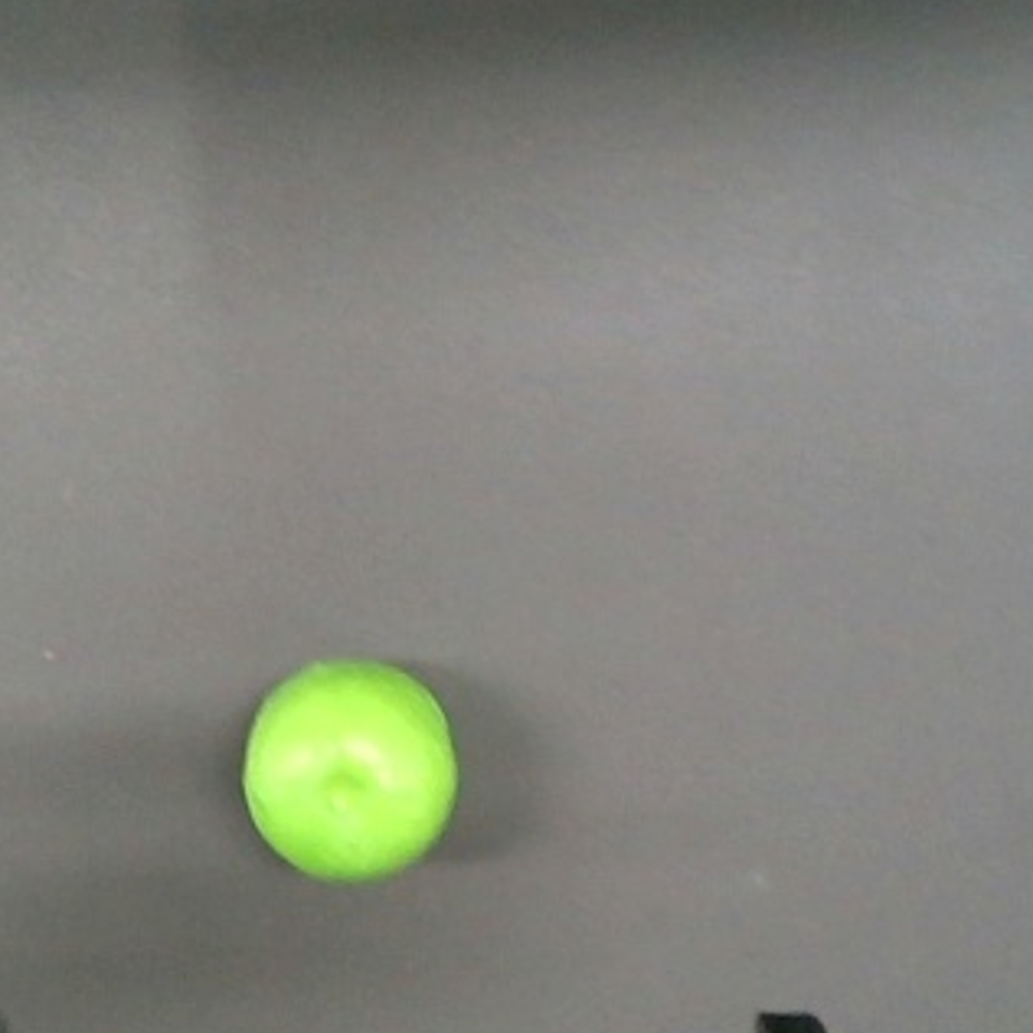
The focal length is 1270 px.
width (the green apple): 7.5 centimetres.
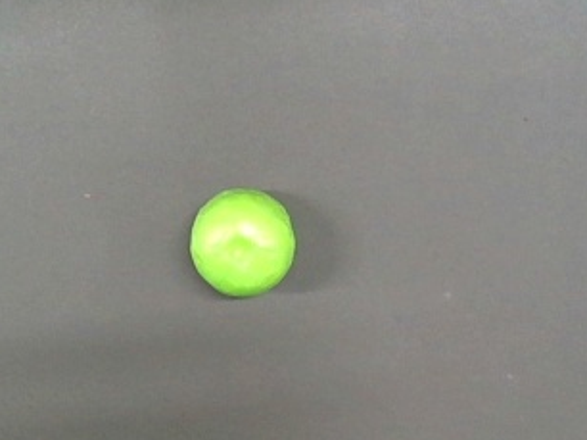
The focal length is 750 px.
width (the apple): 7.5 centimetres.
